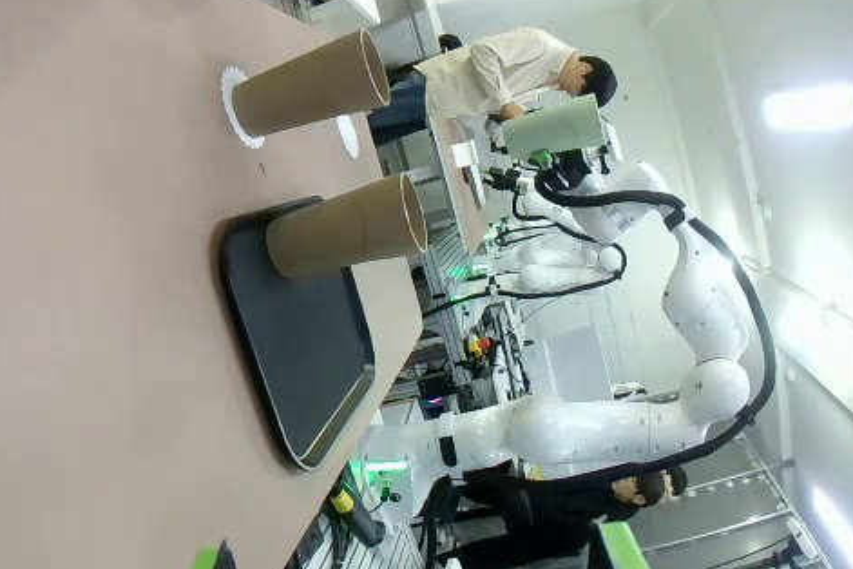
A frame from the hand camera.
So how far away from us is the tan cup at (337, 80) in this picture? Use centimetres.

Approximately 63.3 cm.

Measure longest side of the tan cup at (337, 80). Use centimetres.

Approximately 16.8 cm.

